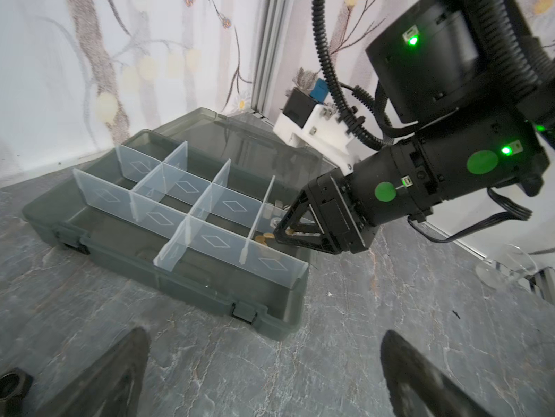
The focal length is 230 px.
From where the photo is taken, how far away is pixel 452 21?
0.434ft

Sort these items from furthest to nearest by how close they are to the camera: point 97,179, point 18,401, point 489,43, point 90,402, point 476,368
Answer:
1. point 476,368
2. point 97,179
3. point 18,401
4. point 489,43
5. point 90,402

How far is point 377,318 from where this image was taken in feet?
1.00

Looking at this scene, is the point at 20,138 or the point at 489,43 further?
the point at 20,138

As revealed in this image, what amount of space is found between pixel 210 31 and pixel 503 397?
0.70 m

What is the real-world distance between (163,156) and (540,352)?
617mm

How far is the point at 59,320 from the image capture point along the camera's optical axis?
20.9 centimetres

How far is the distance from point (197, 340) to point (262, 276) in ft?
0.32

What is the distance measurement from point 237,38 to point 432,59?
51.5 cm

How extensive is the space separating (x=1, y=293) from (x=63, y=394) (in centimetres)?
25.9

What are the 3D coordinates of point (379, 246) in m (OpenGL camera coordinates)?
(0.168, -0.059, -0.397)

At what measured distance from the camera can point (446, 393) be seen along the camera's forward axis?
0.217 feet

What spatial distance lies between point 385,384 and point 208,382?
0.607 ft

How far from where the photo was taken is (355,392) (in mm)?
242

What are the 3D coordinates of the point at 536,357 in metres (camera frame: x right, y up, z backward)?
(0.348, -0.189, -0.335)

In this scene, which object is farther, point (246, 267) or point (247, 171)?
point (247, 171)

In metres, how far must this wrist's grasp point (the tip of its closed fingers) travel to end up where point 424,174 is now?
0.15

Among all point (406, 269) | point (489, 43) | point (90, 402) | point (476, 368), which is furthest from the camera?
point (406, 269)

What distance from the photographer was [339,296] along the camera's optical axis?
31.1 cm

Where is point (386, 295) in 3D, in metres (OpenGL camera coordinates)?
(0.152, -0.113, -0.335)

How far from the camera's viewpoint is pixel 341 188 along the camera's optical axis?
0.19 meters

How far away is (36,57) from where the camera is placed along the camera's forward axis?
0.28 m

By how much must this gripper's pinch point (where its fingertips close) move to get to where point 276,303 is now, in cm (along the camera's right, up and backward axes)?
(0.5, -5.6, -18.4)

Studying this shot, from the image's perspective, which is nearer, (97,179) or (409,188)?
(409,188)

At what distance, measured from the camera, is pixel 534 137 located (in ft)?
0.47

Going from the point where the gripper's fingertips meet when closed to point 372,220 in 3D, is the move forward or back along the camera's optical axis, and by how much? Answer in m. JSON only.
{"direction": "forward", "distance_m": 0.107}

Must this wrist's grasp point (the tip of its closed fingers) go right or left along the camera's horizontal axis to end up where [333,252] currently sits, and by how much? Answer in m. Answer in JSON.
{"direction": "right", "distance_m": 0.057}
